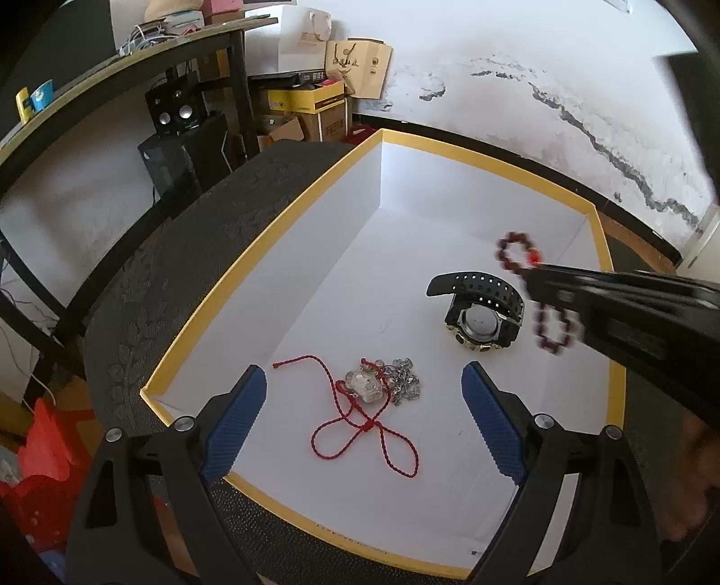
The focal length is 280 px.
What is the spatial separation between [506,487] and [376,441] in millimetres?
114

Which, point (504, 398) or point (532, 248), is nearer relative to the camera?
point (504, 398)

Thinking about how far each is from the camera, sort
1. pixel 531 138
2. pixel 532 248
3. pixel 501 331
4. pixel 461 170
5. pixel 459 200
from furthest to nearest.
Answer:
pixel 531 138 > pixel 459 200 > pixel 461 170 > pixel 501 331 > pixel 532 248

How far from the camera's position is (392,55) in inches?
40.99

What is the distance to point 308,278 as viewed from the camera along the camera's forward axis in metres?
0.234

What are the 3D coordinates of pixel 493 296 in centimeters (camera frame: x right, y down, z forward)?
(9.5, 0.3, 18.1)

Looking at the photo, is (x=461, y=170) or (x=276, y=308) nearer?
(x=276, y=308)

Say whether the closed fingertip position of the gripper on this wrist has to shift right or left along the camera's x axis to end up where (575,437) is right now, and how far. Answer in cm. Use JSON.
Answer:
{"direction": "right", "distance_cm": 6.3}

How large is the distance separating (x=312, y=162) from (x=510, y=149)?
1306mm

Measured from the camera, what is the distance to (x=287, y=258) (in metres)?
0.190

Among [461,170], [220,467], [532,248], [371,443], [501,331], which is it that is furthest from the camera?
[461,170]

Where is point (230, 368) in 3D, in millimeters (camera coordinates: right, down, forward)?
(-88, 51, 166)

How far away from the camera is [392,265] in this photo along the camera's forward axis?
276 millimetres

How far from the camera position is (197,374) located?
135 mm

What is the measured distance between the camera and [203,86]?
61.3 cm

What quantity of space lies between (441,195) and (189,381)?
0.284 metres

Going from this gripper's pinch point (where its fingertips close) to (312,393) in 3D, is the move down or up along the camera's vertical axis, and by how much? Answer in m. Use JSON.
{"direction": "down", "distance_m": 0.044}

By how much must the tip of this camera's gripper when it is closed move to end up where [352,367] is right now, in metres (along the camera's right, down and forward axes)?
(-0.007, 0.026, 0.085)

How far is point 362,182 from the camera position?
0.842 ft

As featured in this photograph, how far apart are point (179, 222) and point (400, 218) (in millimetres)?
313

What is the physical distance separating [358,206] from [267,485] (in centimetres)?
26.5

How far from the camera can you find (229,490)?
15.3 cm

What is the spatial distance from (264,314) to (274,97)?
49.07 inches

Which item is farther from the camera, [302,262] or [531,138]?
[531,138]

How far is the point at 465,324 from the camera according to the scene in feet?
0.711

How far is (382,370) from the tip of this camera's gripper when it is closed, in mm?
88

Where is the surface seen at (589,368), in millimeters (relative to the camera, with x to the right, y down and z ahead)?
(161, 54, 140)
